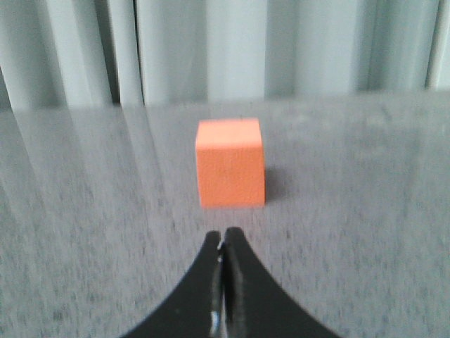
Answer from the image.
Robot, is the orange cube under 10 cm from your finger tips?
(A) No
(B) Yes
A
